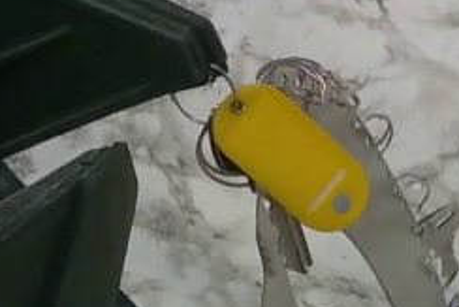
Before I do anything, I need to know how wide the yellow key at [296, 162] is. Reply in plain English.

To grasp the yellow key at [296, 162], the gripper must open about 2.3 cm.

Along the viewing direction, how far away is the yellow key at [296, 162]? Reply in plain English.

The yellow key at [296, 162] has a depth from the camera of 19.4 cm.

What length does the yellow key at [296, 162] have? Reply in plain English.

The longest side of the yellow key at [296, 162] is approximately 4.8 cm.

